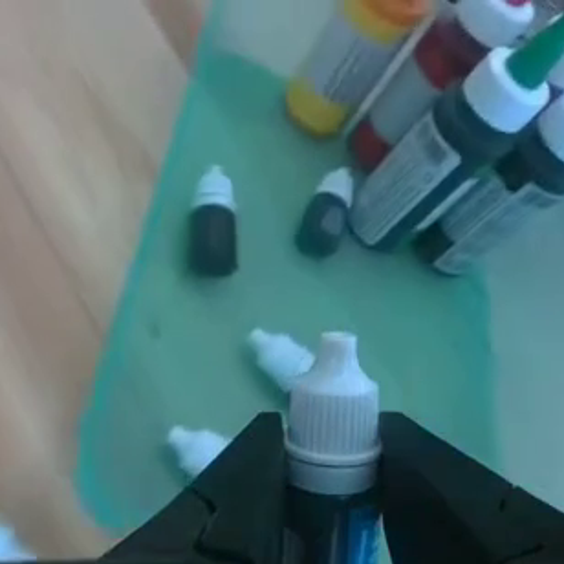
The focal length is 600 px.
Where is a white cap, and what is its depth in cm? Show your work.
Location: (509, 103)
Edges: (479, 66), (531, 118)
Apparent span = sqrt((531 - 479)^2 + (118 - 66)^2) = 74 px
Actual span: about 2.6 cm
Depth = focal length * actual span / apparent span = 600 * 2.6 / 74 = 21.1 cm
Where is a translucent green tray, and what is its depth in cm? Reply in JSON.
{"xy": [500, 357], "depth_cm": 28.4}
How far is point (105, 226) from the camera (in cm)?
22.9
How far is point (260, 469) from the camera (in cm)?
8.1
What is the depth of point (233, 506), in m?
0.07
